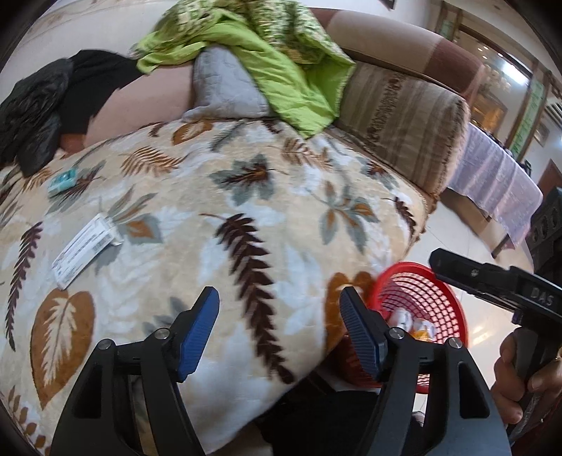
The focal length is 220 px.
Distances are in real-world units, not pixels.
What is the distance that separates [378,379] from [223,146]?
497 mm

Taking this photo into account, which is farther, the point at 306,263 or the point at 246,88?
the point at 246,88

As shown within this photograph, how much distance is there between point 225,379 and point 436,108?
74.4 centimetres

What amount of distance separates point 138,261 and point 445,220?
71.62 inches

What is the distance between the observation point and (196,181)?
34.6cm

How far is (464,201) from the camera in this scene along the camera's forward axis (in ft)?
5.416

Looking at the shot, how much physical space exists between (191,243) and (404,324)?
0.357m

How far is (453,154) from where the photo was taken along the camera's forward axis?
1.392 feet

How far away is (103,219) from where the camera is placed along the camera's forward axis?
0.725 feet

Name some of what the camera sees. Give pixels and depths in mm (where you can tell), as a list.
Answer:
- white flat packet (84, 247)
- cloth-covered table (498, 182)
- small teal packet (62, 182)
- green quilt (266, 59): 517 mm
- leaf-patterned blanket (245, 224): 296 mm
- grey pillow (224, 87): 509 mm

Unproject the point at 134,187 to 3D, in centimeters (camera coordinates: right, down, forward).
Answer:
(-24.9, -8.0, 30.4)

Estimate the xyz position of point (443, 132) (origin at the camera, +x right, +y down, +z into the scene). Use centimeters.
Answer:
(44.9, -28.0, 41.8)

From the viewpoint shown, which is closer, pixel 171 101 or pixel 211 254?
pixel 211 254

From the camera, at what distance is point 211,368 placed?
0.549 ft

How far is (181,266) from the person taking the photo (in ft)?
0.755

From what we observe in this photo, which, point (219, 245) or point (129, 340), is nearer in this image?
point (129, 340)

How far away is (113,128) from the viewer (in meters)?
0.443

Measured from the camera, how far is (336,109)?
652mm
